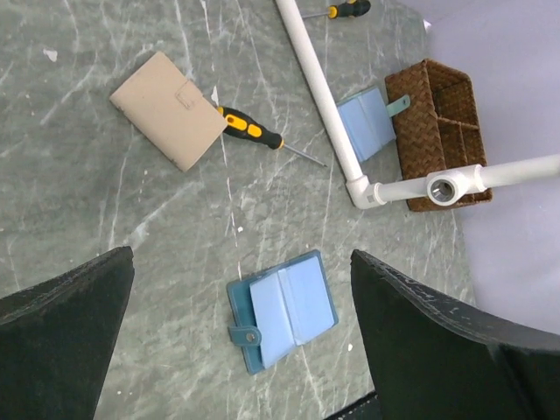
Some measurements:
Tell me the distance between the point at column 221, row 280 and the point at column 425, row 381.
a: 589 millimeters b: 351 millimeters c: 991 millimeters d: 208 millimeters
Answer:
b
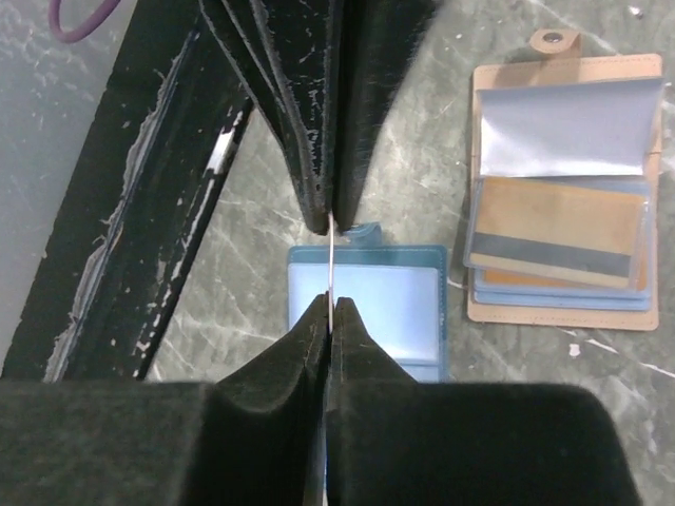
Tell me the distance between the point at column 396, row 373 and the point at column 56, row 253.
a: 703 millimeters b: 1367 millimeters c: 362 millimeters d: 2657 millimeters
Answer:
c
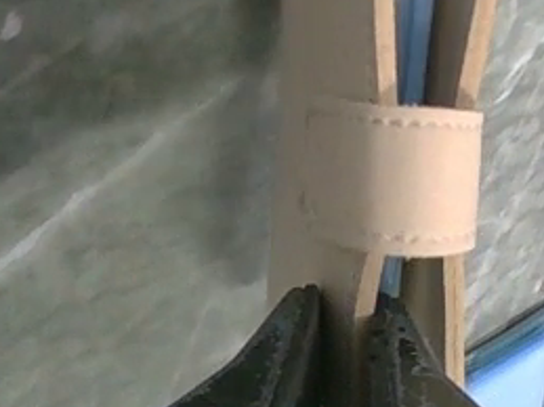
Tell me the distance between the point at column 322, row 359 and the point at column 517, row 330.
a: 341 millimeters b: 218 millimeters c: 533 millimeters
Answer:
b
